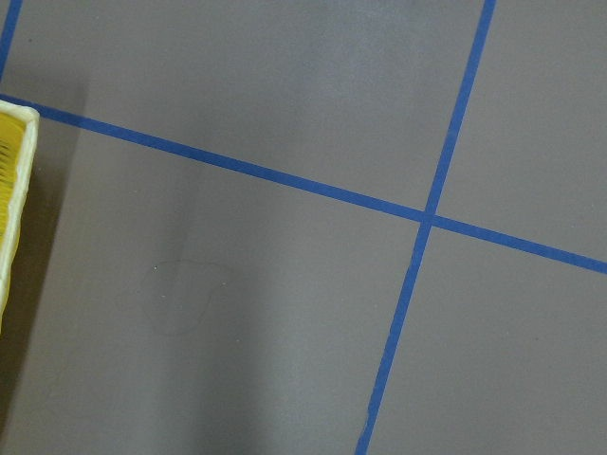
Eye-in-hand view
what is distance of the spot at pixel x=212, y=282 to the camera 390 mm.
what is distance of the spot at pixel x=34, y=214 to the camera 385 mm.
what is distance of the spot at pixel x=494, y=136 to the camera 389 mm.
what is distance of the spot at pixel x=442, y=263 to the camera 393 mm.
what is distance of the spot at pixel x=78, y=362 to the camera 391 mm.
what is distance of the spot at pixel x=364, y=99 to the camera 386 mm.
